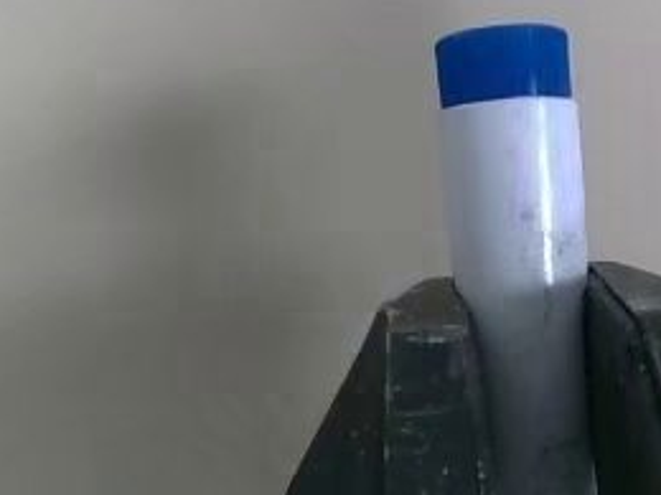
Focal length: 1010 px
depth reading for the blue cap at 504,67 (inches) = 3.7
point 456,463 depth from viewpoint (inches) = 2.7
point 657,298 z distance from camera (inches) = 3.3
farther from camera (point 563,364 vs point 369,458) = point 563,364
line length the blue cap at 504,67 to point 657,298 (inches) = 1.0
point 469,252 depth from viewpoint (inches) = 3.7
lens-to-point 603,290 distance (inches) = 3.5
point 603,290 / point 456,463 distance (inches) = 1.1
